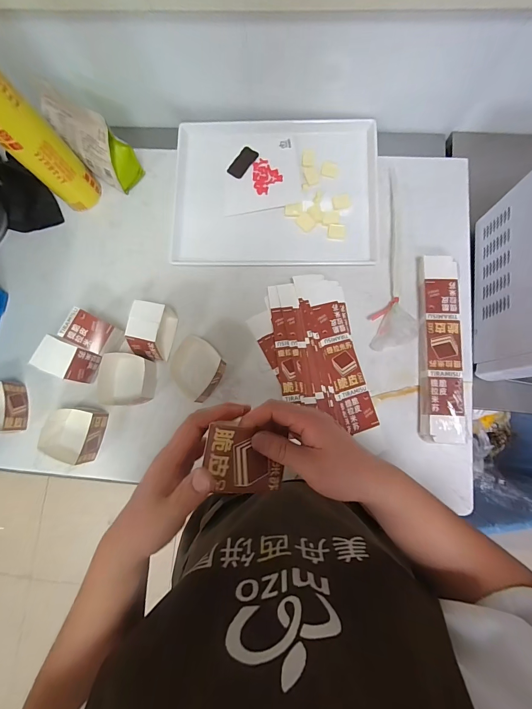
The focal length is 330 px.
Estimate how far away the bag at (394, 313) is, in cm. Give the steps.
Endpoints: (389, 171), (403, 345)
Real size ~ 34.9 cm
Size in the image = sqrt((403 - 389)**2 + (345 - 171)**2) = 175 px
Depth = focal length * real size / size in the image = 330 * 34.9 / 175 = 65.8 cm
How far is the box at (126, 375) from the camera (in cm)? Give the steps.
Endpoints: (96, 380), (157, 380)
Real size ~ 11.7 cm
Size in the image = 157 - 96 = 61 px
Depth = focal length * real size / size in the image = 330 * 11.7 / 61 = 63.3 cm
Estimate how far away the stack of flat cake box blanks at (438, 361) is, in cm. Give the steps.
Endpoints: (441, 255), (443, 444)
Real size ~ 35.7 cm
Size in the image = sqrt((443 - 441)**2 + (444 - 255)**2) = 189 px
Depth = focal length * real size / size in the image = 330 * 35.7 / 189 = 62.3 cm
